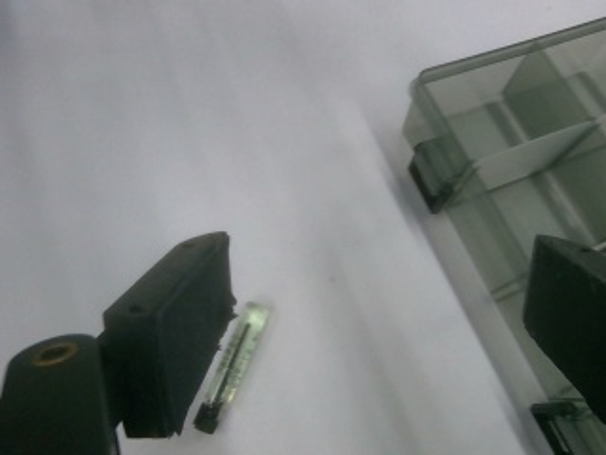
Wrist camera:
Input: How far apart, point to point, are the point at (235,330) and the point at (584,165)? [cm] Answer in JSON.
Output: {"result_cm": 19.1}
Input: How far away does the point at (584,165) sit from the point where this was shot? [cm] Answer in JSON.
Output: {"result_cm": 20.1}
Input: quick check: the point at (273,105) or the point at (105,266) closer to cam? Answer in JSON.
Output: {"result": "point at (105,266)"}
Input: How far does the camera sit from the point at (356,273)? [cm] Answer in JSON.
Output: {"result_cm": 18.5}
